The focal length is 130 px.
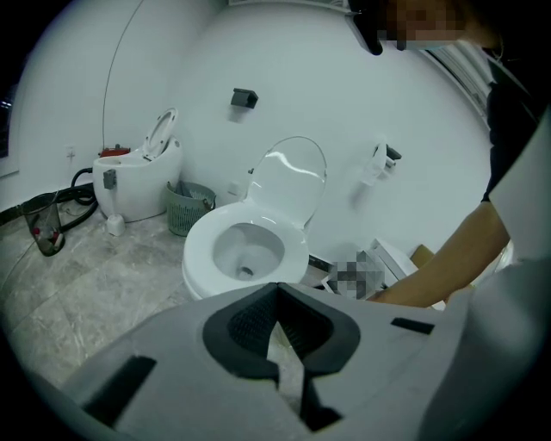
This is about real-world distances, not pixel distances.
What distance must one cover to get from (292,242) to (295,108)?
0.952 meters

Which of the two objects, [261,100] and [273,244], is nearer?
[273,244]

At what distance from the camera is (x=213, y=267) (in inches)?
9.31

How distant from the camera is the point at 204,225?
33.2 cm

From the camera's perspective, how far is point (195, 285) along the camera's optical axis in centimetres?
18.9

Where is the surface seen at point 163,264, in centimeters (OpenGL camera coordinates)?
(-60.6, -25.0, -55.7)

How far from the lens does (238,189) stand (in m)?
1.051

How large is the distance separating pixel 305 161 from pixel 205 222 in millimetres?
518

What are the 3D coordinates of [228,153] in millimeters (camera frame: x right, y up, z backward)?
(-380, 541, -977)

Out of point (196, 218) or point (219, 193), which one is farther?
point (219, 193)

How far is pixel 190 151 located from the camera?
3.382 ft

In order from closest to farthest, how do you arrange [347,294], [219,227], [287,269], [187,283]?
[347,294] < [187,283] < [287,269] < [219,227]

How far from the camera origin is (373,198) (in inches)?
33.72

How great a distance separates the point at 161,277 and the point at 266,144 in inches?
42.45

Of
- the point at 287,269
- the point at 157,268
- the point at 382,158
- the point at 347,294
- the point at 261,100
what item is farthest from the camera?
the point at 261,100

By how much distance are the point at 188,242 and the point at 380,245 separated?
103.8 cm

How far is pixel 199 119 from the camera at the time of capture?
92.0cm

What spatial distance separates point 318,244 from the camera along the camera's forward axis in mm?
1053

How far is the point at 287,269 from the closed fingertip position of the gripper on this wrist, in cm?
23.3

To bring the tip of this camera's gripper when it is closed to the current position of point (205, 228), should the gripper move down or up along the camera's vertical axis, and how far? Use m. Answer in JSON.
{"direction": "up", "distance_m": 0.027}

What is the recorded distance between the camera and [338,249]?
1.029m

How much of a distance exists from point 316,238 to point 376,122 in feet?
3.385

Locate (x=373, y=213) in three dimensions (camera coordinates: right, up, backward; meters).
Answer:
(0.782, 0.046, -0.886)

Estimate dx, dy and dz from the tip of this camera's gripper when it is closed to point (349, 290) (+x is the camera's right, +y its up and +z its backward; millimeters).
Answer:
(105, -55, -56)

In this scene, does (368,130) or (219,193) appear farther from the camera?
(219,193)

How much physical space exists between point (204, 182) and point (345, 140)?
1221mm

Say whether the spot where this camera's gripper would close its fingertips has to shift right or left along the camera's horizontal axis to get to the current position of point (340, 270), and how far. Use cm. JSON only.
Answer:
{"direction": "right", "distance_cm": 9.5}
